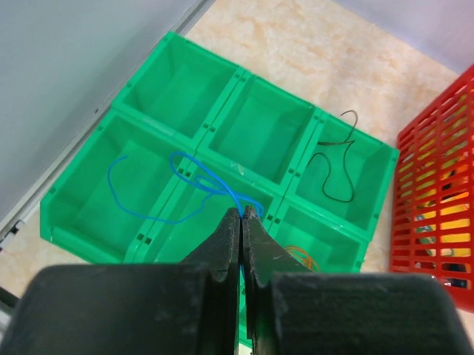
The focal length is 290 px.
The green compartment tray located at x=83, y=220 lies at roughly 389 millimetres from the camera.
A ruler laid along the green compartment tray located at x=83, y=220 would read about 178 millimetres.
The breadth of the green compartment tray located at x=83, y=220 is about 117 millimetres.
